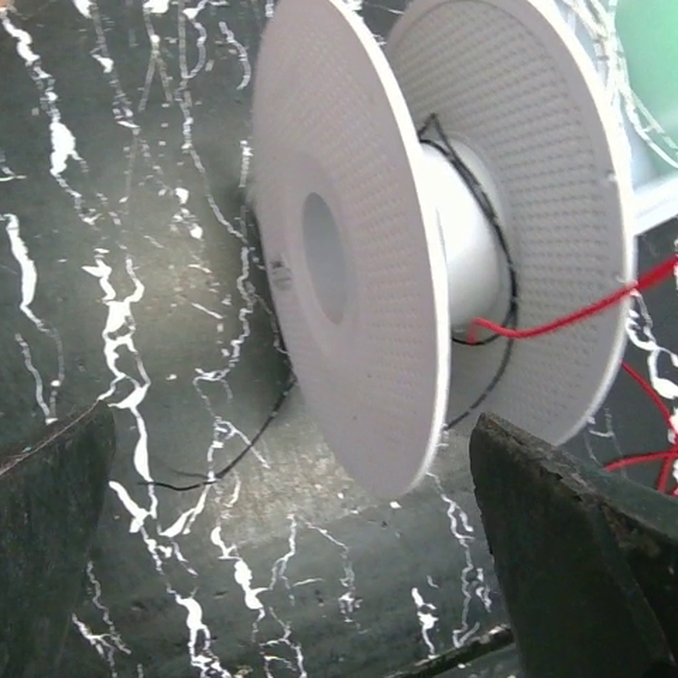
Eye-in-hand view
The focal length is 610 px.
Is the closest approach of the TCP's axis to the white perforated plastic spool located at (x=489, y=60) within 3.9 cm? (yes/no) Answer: No
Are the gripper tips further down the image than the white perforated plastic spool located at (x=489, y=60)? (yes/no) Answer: Yes
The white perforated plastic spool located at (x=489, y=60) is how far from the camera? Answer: 21.5 cm
